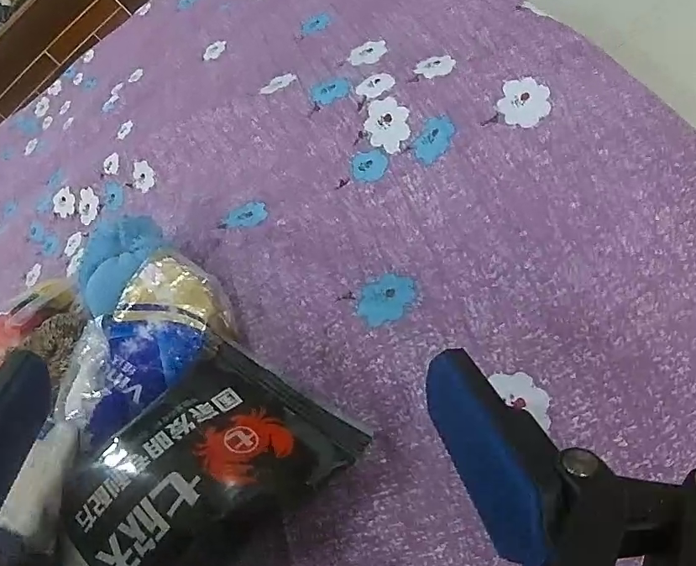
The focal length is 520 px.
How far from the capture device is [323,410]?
148 millimetres

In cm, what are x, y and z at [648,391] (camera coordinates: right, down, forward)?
(7.8, 3.0, 11.5)

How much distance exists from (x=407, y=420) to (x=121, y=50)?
1.540 feet

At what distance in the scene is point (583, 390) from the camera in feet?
0.411

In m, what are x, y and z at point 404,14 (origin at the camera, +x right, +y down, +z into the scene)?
(0.035, -0.137, 0.244)

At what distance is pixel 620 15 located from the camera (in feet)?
3.542

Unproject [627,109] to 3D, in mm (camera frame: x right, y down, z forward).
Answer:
(99, -54, 153)

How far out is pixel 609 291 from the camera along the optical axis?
0.435ft

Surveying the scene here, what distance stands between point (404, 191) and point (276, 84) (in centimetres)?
12.6

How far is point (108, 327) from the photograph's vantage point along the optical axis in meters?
0.177

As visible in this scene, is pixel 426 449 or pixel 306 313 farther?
pixel 306 313

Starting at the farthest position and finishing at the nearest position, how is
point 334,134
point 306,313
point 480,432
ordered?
point 334,134 → point 306,313 → point 480,432

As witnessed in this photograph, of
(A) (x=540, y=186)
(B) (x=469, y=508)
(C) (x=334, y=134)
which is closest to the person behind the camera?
(B) (x=469, y=508)

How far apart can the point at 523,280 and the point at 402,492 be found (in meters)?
0.069

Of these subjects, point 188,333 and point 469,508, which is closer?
point 469,508

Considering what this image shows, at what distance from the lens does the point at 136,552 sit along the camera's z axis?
12.0 cm

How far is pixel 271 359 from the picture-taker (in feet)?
0.592

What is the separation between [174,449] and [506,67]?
18.2cm

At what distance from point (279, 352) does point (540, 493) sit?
0.121 m

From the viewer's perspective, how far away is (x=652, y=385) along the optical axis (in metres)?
0.115

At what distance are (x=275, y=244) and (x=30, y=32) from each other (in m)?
1.007

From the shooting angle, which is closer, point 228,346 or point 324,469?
point 324,469

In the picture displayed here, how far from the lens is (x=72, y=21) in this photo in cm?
85.6
